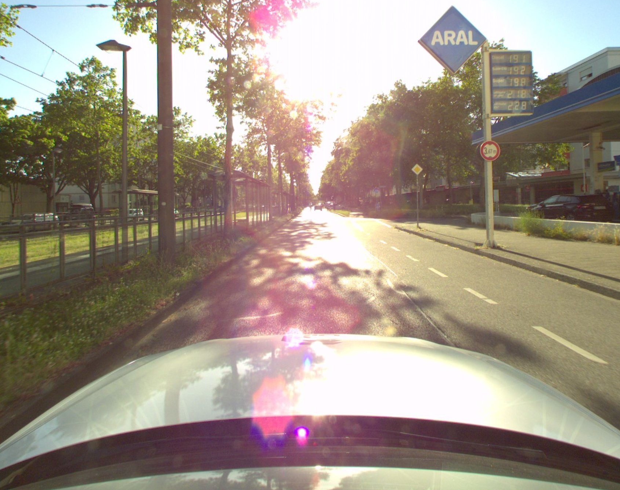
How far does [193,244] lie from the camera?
11.0 metres

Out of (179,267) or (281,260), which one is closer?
(179,267)

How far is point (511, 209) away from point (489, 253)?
3118 centimetres

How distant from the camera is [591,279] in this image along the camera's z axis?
21.2ft

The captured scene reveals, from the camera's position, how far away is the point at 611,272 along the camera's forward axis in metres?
6.87

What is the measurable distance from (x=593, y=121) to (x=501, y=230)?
6.75 metres

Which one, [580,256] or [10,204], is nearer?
[580,256]

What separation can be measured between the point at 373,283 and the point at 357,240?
737 cm

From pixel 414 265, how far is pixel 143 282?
5.98 metres

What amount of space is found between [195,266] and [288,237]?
9.12m

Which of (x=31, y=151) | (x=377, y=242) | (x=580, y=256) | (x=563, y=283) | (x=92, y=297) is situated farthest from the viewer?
(x=31, y=151)

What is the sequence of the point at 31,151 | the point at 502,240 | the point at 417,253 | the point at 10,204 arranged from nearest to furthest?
the point at 417,253, the point at 502,240, the point at 31,151, the point at 10,204

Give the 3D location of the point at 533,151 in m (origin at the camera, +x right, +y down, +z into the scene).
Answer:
(23.15, -9.58, 36.24)

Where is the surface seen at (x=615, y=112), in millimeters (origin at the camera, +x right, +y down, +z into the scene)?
(12336, -5311, 13981)

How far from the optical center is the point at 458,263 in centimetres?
890

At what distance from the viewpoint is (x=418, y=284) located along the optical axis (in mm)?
6826

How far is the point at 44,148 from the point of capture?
33008mm

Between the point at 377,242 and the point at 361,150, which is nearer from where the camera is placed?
the point at 377,242

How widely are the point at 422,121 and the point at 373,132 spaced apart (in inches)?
303

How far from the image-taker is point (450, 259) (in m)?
9.56

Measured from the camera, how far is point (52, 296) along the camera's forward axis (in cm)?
491

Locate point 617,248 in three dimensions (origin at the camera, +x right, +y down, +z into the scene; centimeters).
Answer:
(790, 6, 934)

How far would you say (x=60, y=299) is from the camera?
4963mm
